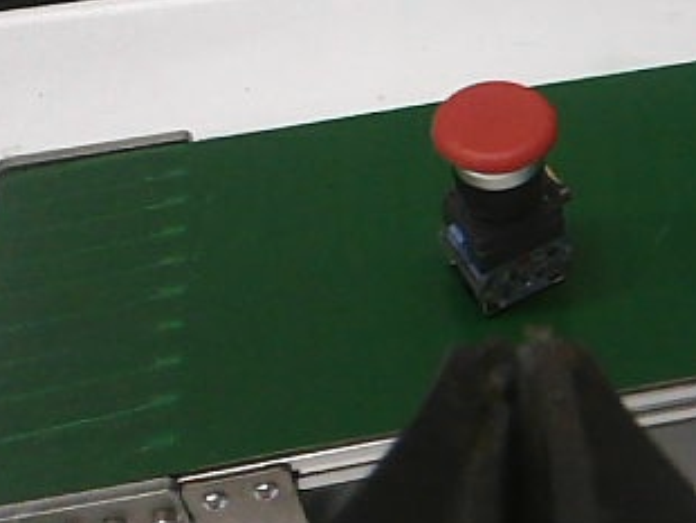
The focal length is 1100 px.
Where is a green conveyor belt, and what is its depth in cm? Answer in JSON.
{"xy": [194, 304], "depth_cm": 38.2}
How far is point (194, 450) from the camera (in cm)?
34.2
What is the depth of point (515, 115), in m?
0.333
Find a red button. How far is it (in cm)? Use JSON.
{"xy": [495, 124], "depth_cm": 33.2}
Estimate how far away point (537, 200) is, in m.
0.350
